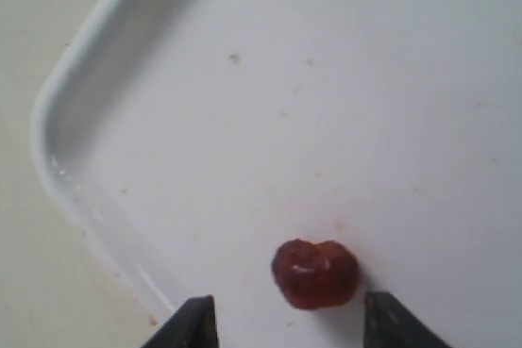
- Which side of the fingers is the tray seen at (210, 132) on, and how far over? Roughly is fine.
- Left by 25 mm
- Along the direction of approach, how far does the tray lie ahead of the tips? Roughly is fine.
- Around 47 mm
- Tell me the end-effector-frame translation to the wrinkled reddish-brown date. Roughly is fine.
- Right by 8 mm, then up by 10 mm, then forward by 10 mm
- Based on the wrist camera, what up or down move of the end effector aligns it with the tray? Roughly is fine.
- Up by 41 mm
